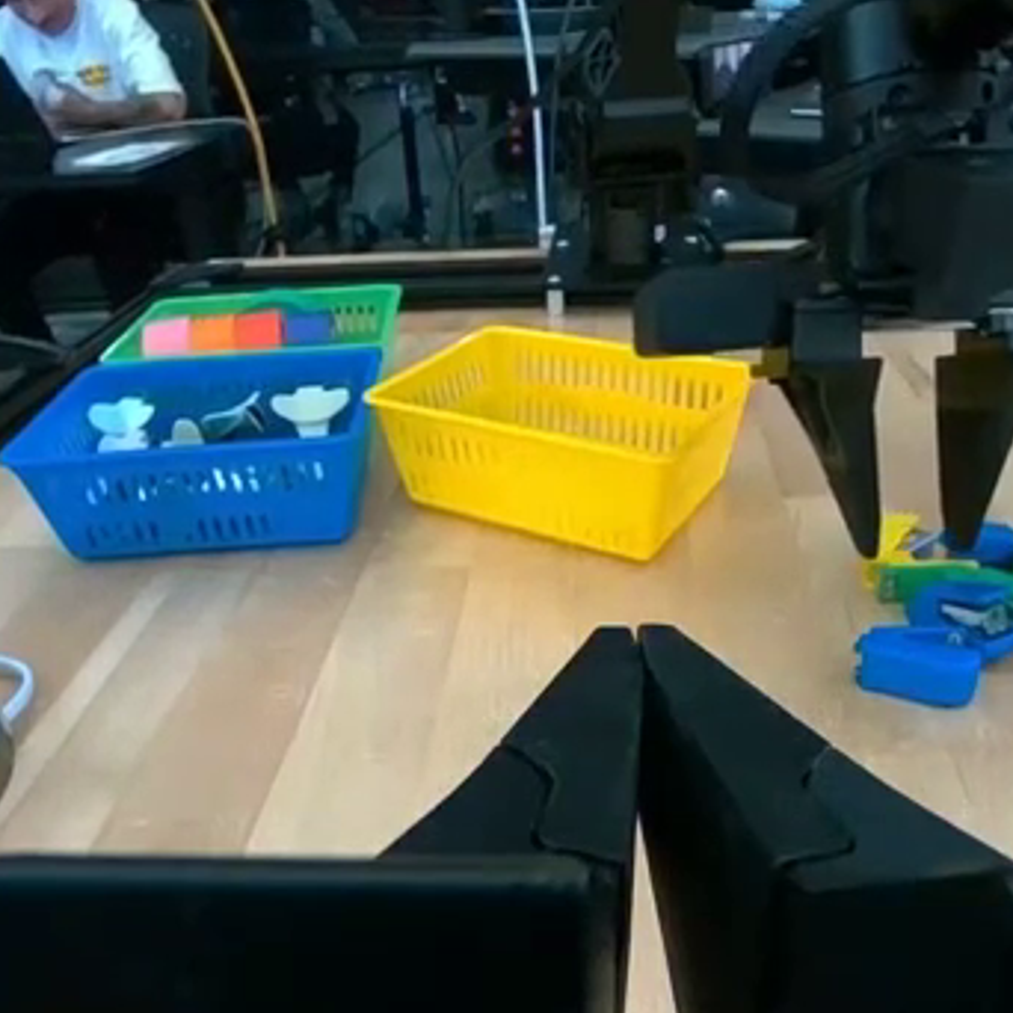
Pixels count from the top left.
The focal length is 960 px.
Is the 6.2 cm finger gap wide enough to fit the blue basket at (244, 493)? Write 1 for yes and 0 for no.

0

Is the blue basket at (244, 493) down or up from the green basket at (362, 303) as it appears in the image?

Down.

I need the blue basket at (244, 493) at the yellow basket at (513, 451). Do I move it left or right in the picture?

Right.

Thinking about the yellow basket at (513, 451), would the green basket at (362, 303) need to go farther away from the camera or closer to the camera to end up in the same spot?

Closer.

